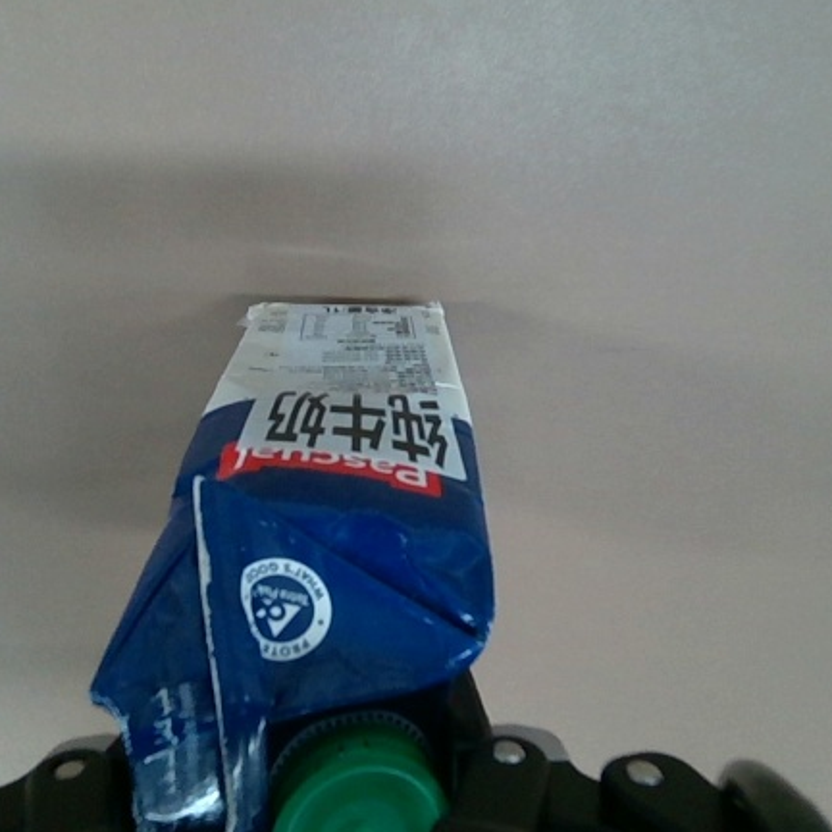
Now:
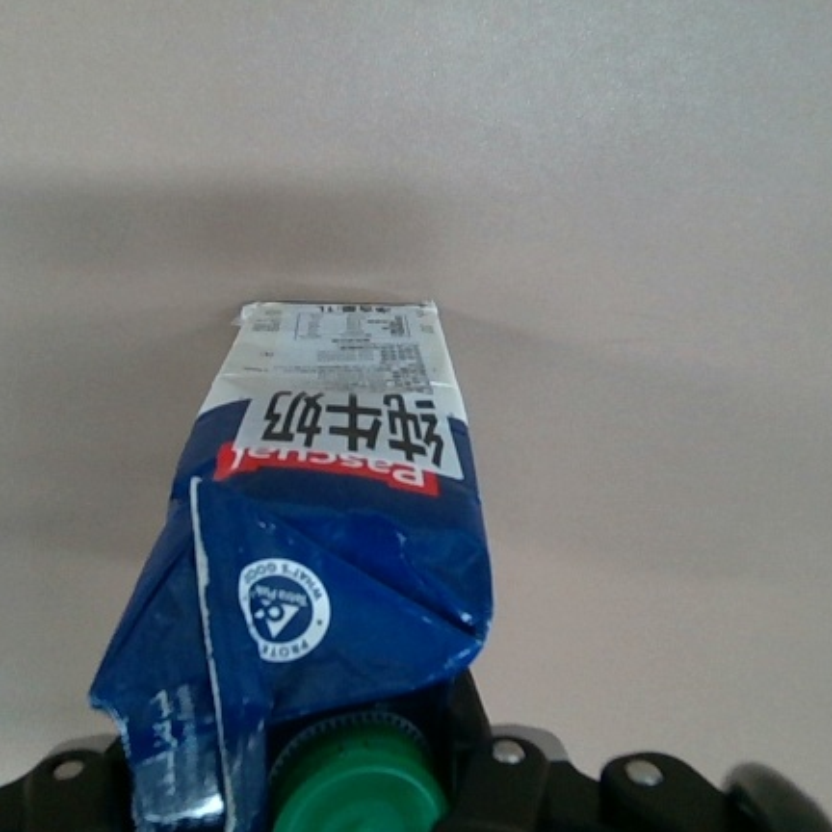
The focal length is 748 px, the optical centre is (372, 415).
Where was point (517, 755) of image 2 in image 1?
on the gripper
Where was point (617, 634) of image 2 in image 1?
[619, 614]
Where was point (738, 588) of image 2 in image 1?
[738, 569]
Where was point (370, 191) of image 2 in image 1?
[376, 179]
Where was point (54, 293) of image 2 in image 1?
[69, 281]
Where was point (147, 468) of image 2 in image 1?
[160, 451]
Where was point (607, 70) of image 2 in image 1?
[608, 58]
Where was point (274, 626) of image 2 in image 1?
moved
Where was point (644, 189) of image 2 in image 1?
[645, 176]
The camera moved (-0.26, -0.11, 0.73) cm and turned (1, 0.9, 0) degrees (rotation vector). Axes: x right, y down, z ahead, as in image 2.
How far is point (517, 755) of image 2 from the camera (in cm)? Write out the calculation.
In image 1: it moves with the camera, so can't triangulate
Depth by eye ≈ 11.4 cm
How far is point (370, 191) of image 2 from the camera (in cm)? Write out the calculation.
In image 1: (376, 179)
Lens distortion: small
Corrected for the turn = (376, 179) rotated by (-1, -0.9, 0) degrees = (364, 193)
Disparity in x = 364 - 370 = -6 px, too small to triangulate
Depth by eye ≈ 27.1 cm
